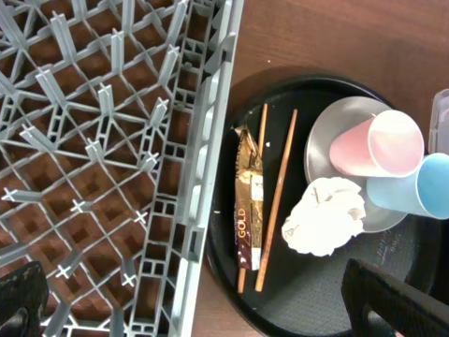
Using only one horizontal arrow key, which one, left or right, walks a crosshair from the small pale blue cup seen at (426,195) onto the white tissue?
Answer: left
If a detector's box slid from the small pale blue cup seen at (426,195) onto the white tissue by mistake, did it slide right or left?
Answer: left
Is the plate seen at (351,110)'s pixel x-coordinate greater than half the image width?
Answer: yes
